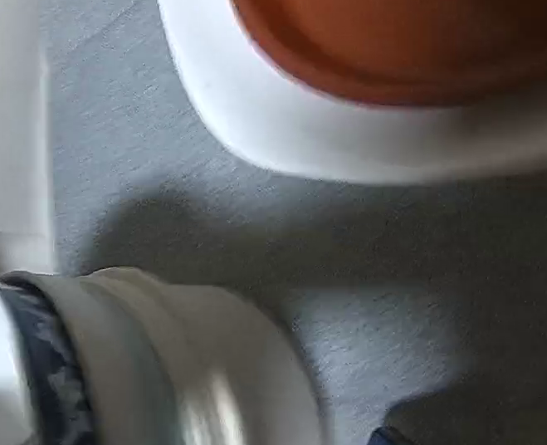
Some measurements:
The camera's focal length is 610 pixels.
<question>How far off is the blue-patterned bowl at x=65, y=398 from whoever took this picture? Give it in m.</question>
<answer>0.117 meters</answer>
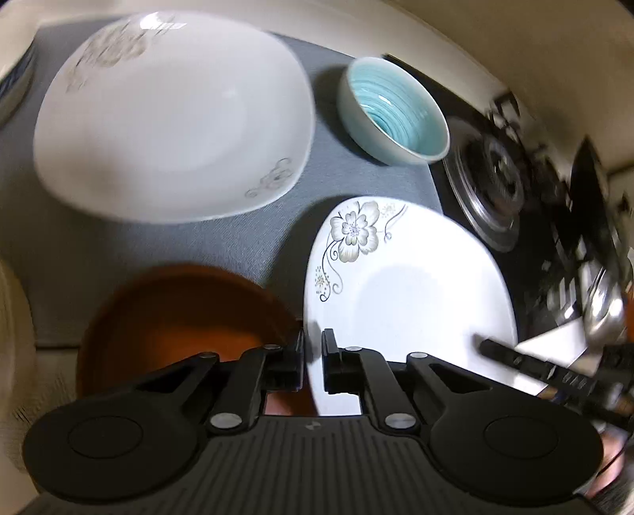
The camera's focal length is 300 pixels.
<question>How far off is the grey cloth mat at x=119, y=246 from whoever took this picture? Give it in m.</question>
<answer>0.147 meters</answer>
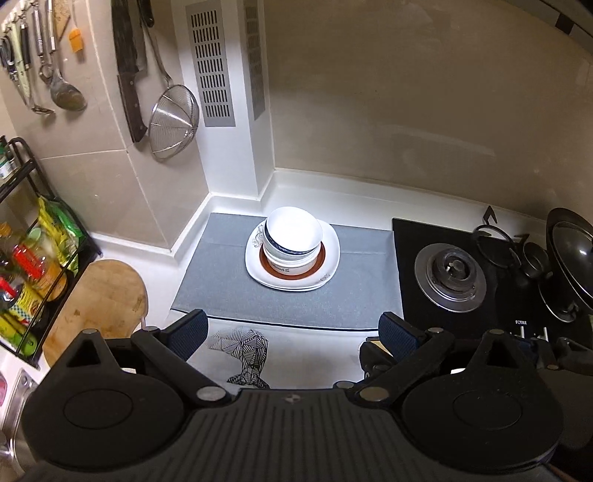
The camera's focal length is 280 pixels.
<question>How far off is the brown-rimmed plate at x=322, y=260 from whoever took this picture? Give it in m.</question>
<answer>0.621 meters</answer>
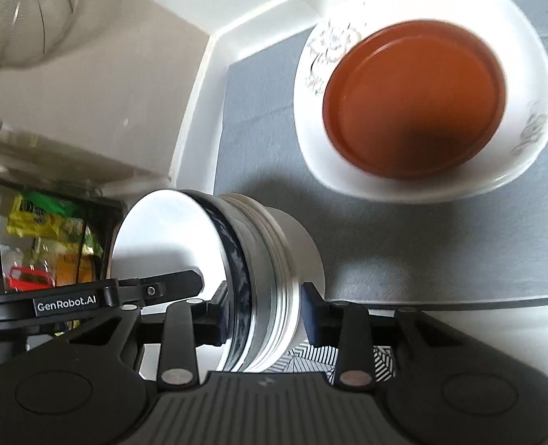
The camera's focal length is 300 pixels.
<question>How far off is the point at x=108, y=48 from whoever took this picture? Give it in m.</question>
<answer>0.275 meters</answer>
